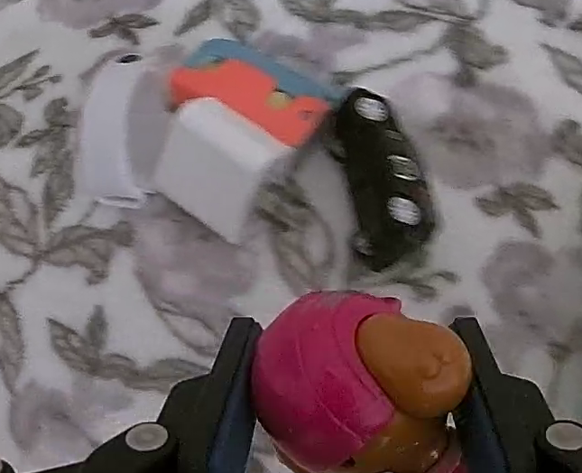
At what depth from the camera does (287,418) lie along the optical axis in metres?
0.096

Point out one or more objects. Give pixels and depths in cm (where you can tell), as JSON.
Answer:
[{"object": "white band", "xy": [106, 139]}, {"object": "white charger cube", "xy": [217, 166], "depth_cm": 20.7}, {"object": "black toy car", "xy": [383, 176], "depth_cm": 20.4}, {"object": "magenta cap", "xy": [351, 401], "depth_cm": 9.1}]

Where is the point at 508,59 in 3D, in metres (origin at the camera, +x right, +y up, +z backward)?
(0.106, 0.086, -0.246)

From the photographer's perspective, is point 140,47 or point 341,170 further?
point 140,47

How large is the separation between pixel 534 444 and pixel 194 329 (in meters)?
0.164

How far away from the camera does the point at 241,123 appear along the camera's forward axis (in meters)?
0.212

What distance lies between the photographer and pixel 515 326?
0.211m

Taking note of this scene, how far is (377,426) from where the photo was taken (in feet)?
0.298

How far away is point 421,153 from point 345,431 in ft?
0.556

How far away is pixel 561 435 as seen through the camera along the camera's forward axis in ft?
0.250

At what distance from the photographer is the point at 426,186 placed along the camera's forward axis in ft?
0.699

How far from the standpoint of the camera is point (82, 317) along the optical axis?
0.747 ft

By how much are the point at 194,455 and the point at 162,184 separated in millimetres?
155

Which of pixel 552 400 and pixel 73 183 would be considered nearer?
pixel 552 400

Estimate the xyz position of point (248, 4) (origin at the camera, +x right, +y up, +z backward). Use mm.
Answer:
(-24, 120, -272)

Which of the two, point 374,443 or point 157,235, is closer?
point 374,443

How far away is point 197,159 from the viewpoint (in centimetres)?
21.0

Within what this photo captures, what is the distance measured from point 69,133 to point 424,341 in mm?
221
